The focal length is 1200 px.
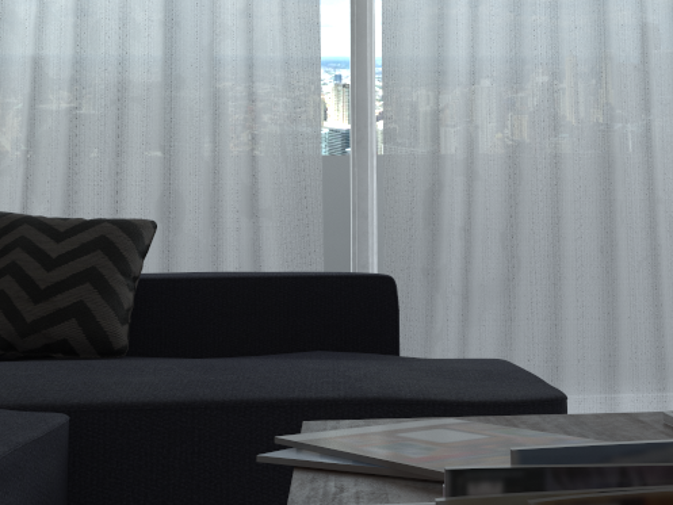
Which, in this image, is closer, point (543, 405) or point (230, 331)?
point (543, 405)

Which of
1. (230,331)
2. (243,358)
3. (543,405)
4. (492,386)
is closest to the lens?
(543,405)

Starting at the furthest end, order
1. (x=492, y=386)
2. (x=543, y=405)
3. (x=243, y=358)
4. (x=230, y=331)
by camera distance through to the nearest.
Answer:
(x=230, y=331), (x=243, y=358), (x=492, y=386), (x=543, y=405)

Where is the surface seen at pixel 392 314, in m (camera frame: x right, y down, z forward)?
(0.14, 0.15, 2.93)

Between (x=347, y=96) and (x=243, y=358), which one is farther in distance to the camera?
(x=347, y=96)

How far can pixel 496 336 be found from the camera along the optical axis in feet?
11.6

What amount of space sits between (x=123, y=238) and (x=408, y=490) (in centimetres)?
198

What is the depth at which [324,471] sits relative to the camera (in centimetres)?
108

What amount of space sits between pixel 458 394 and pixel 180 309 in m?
0.99

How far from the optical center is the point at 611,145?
11.5 ft

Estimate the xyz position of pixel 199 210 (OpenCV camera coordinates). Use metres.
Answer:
(-0.40, -0.13, 3.61)

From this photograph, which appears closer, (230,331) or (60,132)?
(230,331)

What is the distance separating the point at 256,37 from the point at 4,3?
2.41 ft

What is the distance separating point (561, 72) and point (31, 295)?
66.1 inches

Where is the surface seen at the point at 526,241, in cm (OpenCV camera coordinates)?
(56, -3, 353)

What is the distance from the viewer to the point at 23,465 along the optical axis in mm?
1699

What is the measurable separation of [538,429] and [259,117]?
2367 mm

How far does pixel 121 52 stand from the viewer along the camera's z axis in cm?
357

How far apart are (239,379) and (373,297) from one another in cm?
75

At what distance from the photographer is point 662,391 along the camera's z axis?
3.51 m

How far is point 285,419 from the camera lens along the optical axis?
2080 millimetres

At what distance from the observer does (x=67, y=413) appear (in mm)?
2080

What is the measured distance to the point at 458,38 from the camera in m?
3.57
